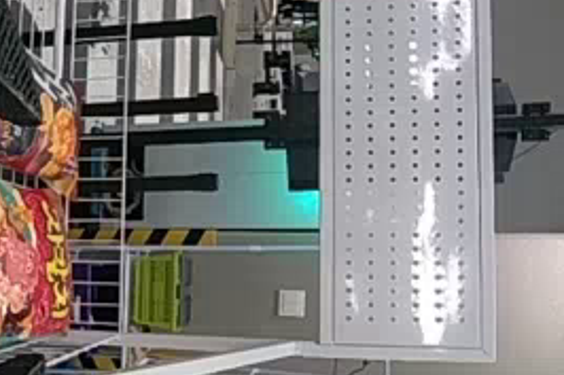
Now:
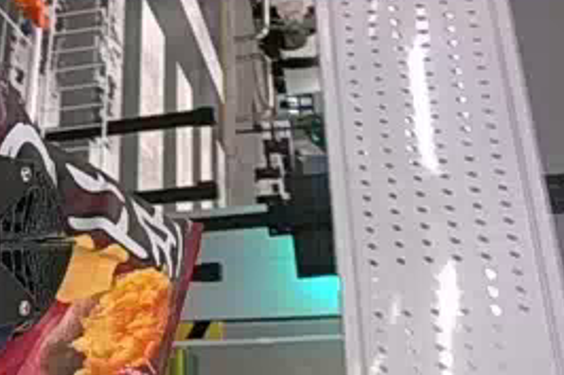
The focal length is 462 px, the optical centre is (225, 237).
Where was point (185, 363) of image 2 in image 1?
[181, 266]
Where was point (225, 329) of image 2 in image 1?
[219, 237]
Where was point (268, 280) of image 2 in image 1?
[261, 193]
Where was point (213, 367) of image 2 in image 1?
[207, 271]
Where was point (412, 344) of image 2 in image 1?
[371, 230]
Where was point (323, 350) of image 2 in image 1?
[306, 259]
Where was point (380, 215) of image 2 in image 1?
[357, 127]
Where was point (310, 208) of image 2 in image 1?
[305, 124]
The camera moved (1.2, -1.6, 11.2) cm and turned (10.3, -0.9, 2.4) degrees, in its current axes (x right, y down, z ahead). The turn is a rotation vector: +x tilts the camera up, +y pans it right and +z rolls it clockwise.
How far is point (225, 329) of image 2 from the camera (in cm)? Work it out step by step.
In image 1: (219, 237)
Lens distortion: small
Corrected for the turn = (219, 237) rotated by (-10.3, 0.9, -2.4) degrees = (228, 321)
Disparity in y = 321 - 329 = -8 px, too small to triangulate
Estimated depth ≈ 217.4 cm
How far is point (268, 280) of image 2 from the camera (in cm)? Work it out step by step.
In image 1: (261, 193)
Lens distortion: small
Corrected for the turn = (261, 193) rotated by (-10.3, 0.9, -2.4) degrees = (268, 275)
Disparity in y = 275 - 280 = -5 px, too small to triangulate
Estimated depth ≈ 217.0 cm
